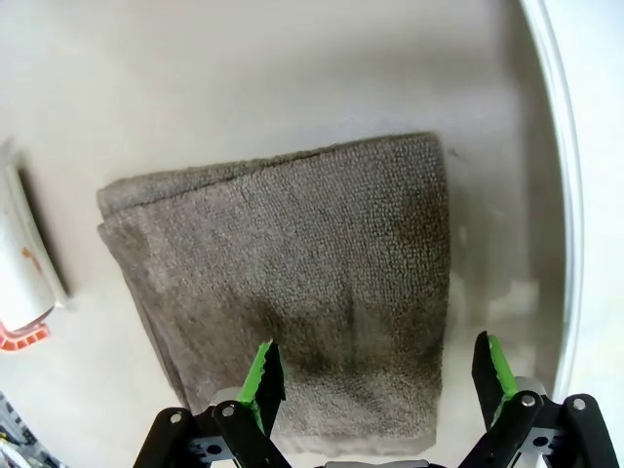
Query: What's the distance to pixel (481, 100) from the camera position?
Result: Around 4.2 inches.
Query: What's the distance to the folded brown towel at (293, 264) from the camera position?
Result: Around 5.7 inches.
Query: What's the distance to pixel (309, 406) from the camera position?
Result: Around 6.5 inches.
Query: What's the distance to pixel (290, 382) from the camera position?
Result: Around 6.5 inches.
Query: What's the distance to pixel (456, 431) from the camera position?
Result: Around 6.5 inches.
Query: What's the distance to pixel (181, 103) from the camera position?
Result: Around 5.4 inches.
